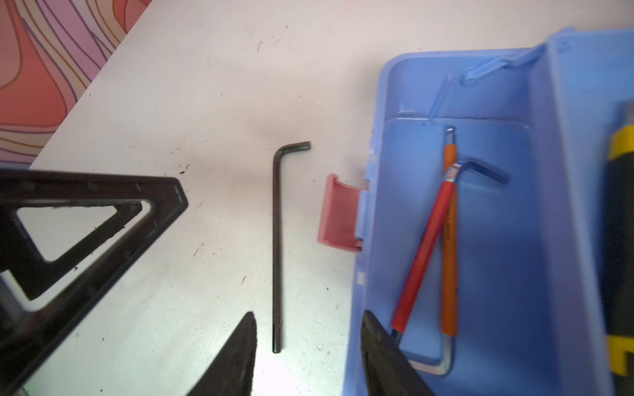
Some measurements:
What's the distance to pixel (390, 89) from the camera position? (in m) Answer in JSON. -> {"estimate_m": 0.195}
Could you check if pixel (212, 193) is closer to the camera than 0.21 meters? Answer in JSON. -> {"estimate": false}
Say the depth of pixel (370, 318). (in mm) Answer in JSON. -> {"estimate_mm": 86}
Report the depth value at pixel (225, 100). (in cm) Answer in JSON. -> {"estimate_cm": 31.9}
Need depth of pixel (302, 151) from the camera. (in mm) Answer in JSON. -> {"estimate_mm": 265}
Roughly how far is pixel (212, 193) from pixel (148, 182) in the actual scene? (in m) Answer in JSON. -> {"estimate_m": 0.183}
